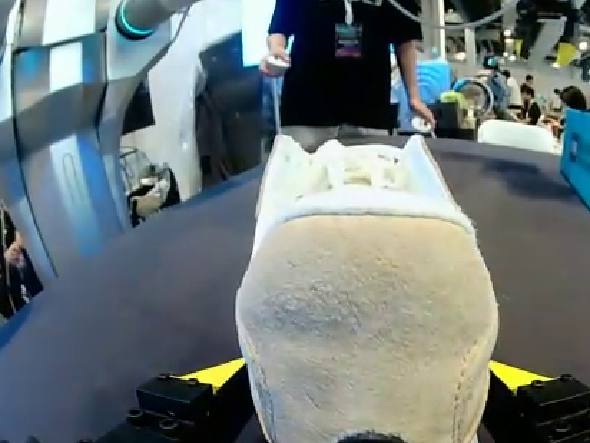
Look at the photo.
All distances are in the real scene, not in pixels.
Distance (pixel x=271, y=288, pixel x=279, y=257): 0.7 centimeters
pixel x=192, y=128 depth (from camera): 304.6 centimeters
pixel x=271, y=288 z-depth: 6.7 centimeters
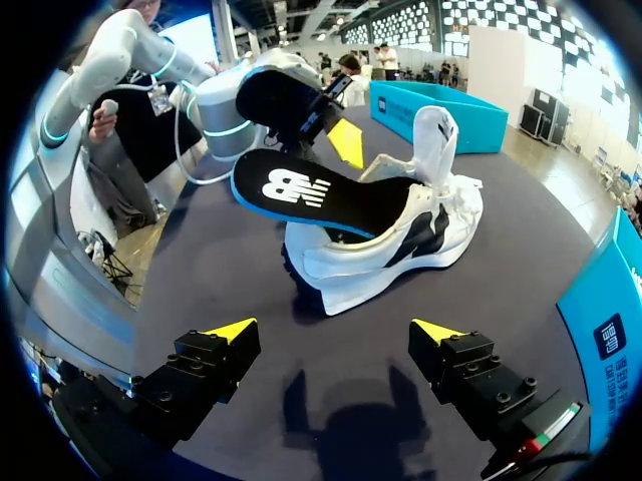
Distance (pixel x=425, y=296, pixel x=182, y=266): 37.1 centimeters
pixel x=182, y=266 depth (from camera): 29.0 centimeters
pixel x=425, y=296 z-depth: 22.2 centimeters
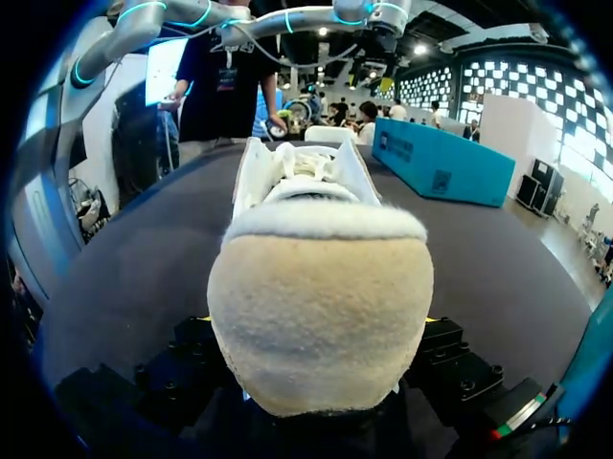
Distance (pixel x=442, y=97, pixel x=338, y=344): 680.0 centimeters
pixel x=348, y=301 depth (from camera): 4.6 centimeters
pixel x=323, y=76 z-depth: 479.3 centimeters
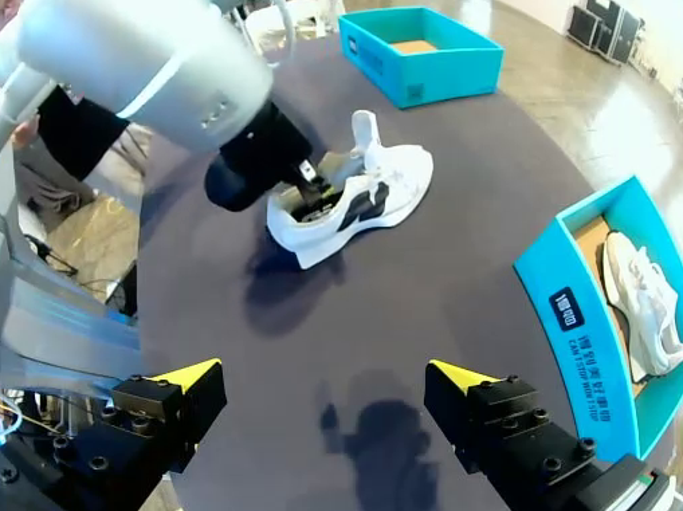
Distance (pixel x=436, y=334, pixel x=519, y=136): 49.3 centimeters
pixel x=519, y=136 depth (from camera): 50.9 centimeters
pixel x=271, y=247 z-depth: 45.2 centimeters
